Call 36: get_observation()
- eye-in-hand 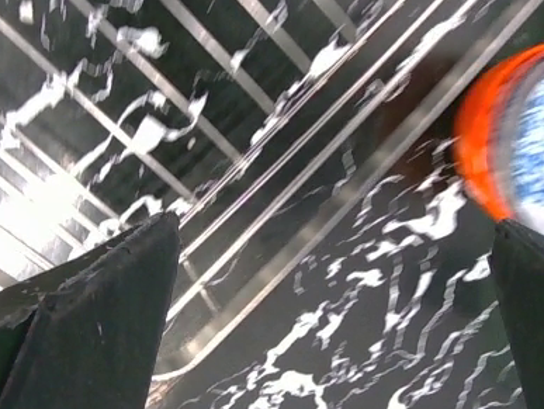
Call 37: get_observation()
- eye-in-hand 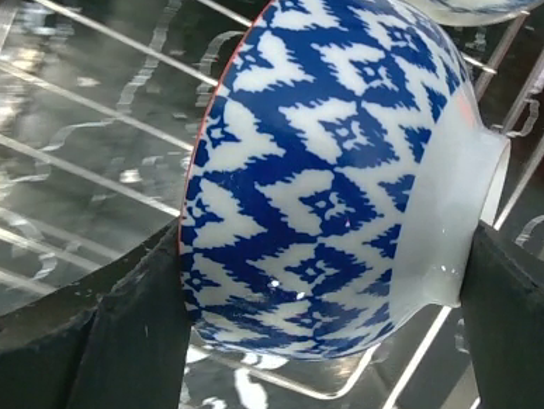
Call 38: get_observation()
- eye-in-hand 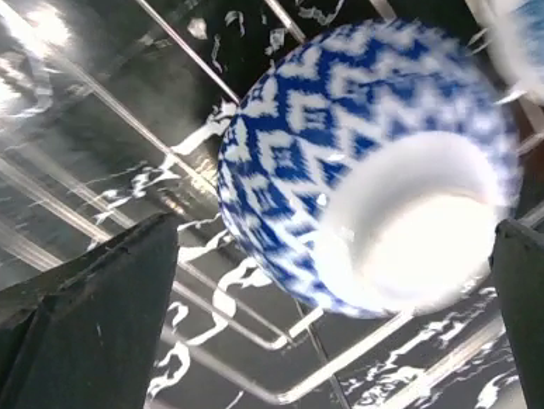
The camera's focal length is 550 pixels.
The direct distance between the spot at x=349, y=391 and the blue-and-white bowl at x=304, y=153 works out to 22.0 cm.
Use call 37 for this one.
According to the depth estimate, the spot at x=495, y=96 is 26.4 cm from the camera.
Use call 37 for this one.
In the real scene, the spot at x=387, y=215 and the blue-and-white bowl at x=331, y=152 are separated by 1.8 cm, point to point.
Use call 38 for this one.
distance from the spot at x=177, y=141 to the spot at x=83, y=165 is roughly 3.7 cm
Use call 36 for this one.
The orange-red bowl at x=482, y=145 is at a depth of 27.9 cm.
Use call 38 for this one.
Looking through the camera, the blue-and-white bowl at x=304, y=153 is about 16.7 cm away.
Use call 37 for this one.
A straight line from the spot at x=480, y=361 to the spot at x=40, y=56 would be 22.7 cm long.
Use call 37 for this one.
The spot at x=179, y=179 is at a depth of 27.8 cm.
